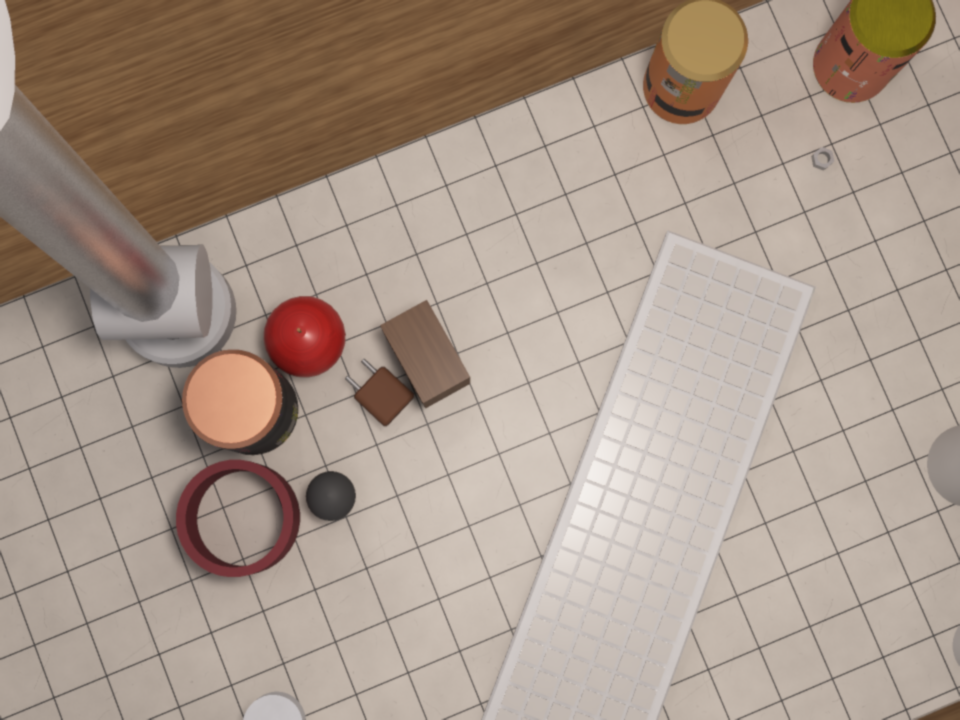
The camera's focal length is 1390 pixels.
Q: Quick one: the charger seen at (382,394) nearer the lens than the point at (12,48)? Yes or no?
A: no
Q: What is the true 3D distance from the point at (804,669) to the charger seen at (382,394)? (in mm)
A: 405 millimetres
Q: How far off is the can seen at (871,46) from the point at (12,48)? (in mm)
A: 677 millimetres
Q: In this image, is the point at (804,669) over 2000 millimetres away from the camera? Yes or no?
A: no
Q: Depth to the can seen at (871,46), please. (in mm)
A: 1050 millimetres
Q: Need the closer of the point at (699,496) and the point at (205,113) to the camera.
A: the point at (699,496)
